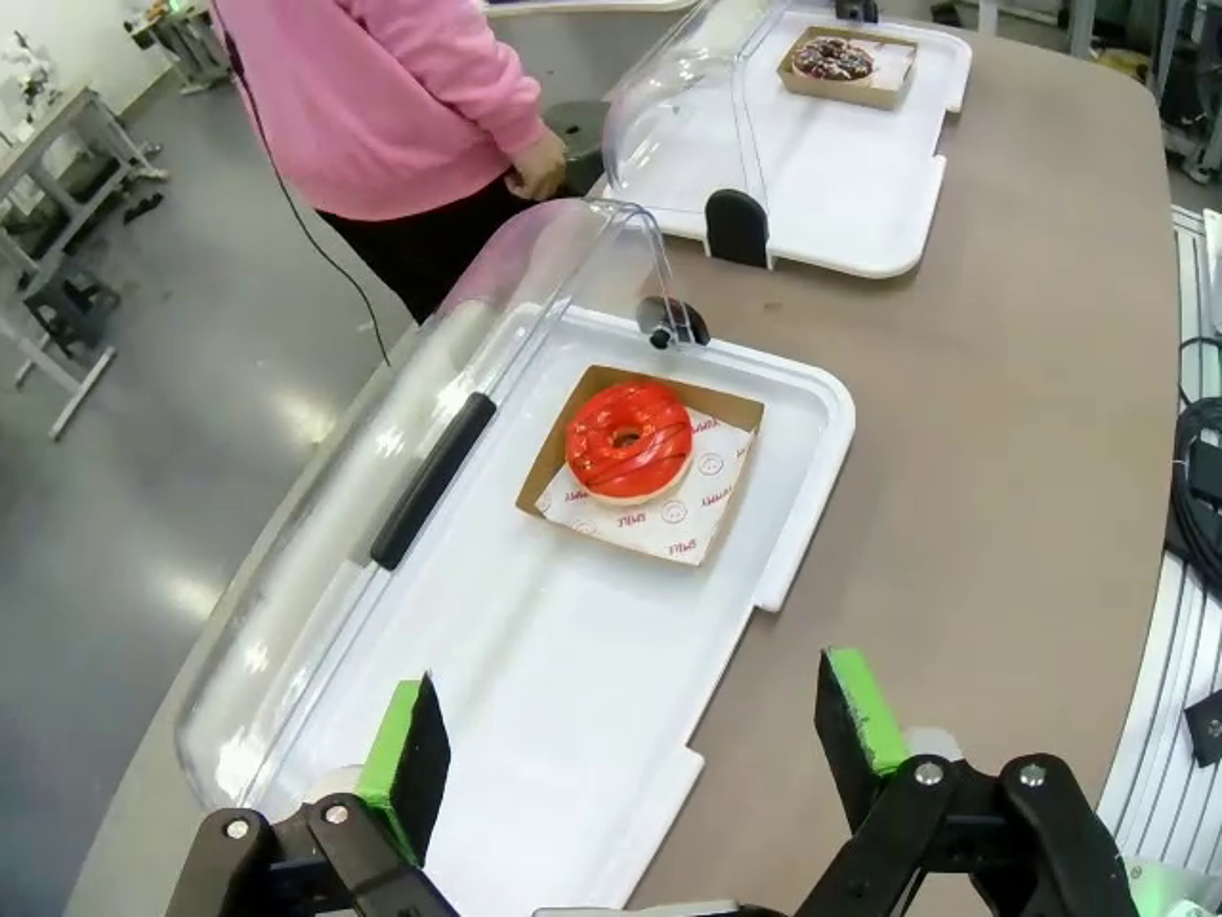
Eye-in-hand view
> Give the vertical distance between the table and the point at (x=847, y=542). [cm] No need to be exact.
0 cm
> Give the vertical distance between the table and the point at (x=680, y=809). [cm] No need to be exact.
2 cm
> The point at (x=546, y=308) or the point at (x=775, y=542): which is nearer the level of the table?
the point at (x=775, y=542)
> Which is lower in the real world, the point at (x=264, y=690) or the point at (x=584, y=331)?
the point at (x=584, y=331)
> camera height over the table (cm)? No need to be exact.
44 cm
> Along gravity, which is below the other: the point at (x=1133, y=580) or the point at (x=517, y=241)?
the point at (x=1133, y=580)
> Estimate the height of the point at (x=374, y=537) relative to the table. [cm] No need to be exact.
20 cm
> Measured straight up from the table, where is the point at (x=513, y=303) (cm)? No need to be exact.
19 cm
